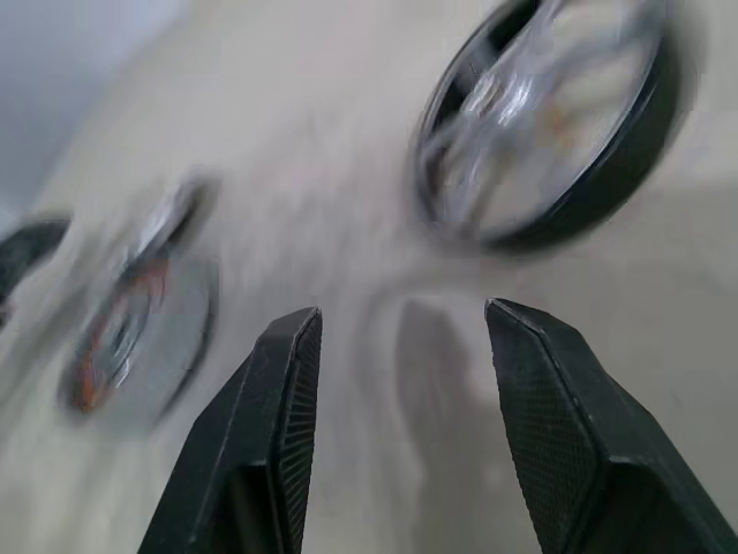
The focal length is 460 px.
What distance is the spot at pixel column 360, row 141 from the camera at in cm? 21.3
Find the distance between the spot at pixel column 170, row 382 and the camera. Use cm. 22.0
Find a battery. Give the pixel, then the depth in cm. no battery in this image
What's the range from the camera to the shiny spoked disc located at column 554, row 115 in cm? 13.2
